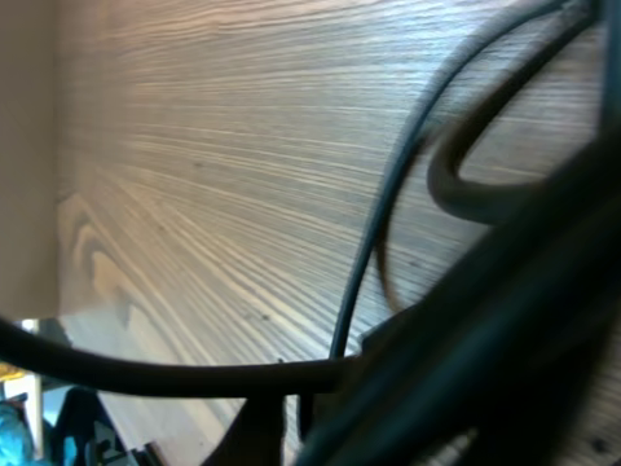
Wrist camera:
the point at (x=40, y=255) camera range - 62.5 cm
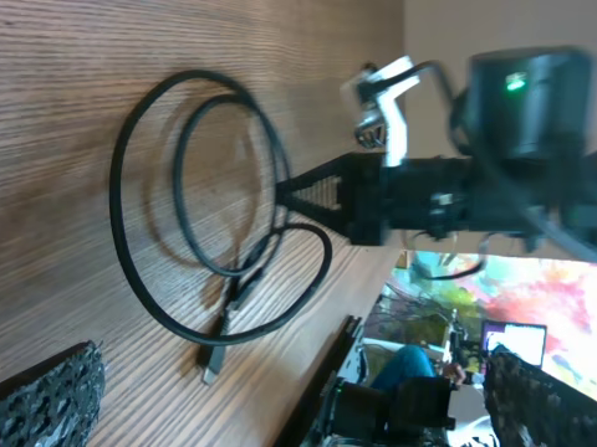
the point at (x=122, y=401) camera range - 23.7 cm
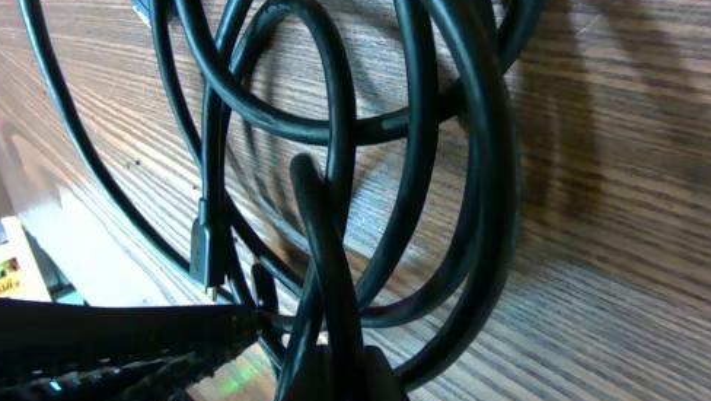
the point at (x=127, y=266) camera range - 34.4 cm
